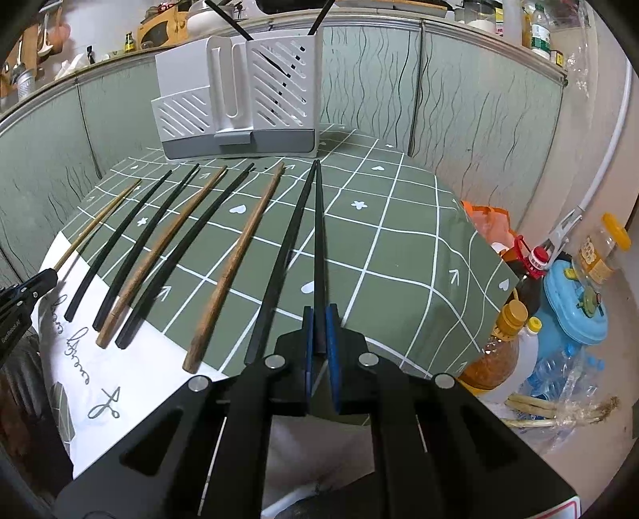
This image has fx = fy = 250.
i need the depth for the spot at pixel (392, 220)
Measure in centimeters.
20.2 cm

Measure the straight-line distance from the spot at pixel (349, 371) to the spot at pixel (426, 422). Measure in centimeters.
3.4 cm

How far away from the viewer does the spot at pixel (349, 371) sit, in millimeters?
78 mm

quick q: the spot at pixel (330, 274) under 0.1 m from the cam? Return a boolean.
False

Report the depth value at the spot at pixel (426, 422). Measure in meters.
0.060 m

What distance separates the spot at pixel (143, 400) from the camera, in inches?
3.6 in

